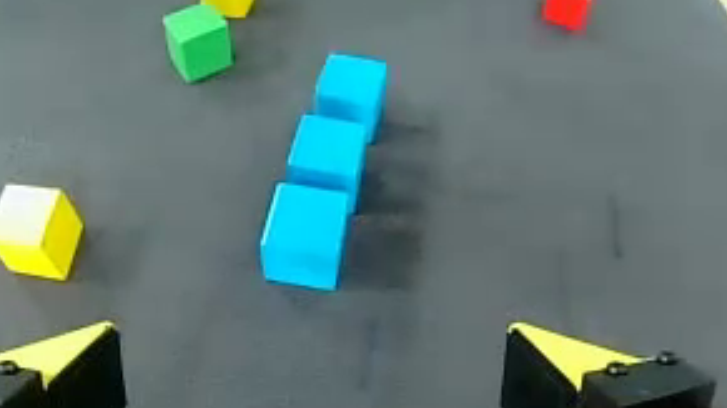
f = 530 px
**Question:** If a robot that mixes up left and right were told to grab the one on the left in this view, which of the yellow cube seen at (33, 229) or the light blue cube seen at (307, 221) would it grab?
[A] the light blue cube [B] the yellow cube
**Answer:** A

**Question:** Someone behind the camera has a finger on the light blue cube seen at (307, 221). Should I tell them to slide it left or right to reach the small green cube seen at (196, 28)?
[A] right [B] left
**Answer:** B

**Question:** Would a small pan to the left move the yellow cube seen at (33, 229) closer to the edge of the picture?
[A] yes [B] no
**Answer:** B

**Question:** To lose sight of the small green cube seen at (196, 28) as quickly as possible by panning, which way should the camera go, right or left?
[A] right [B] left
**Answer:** A

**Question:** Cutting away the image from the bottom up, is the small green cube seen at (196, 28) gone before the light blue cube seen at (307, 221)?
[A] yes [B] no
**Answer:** B

